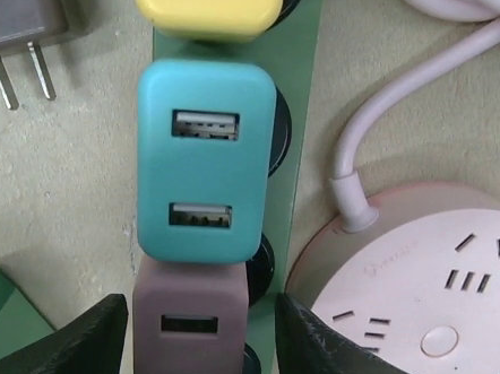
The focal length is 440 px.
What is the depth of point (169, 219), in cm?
8.7
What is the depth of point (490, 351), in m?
0.17
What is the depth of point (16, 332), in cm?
16.0
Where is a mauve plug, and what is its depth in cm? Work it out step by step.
Location: (190, 366)
Endpoints: (134, 337), (244, 346)
Size in pixels = sqrt((244 - 134)^2 + (346 - 337)^2) = 110 px
Actual size ≈ 2.5 cm
Depth = focal length * actual size / size in pixels = 440 * 2.5 / 110 = 10.0 cm
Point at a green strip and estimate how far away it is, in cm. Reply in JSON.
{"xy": [298, 22], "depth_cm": 11.9}
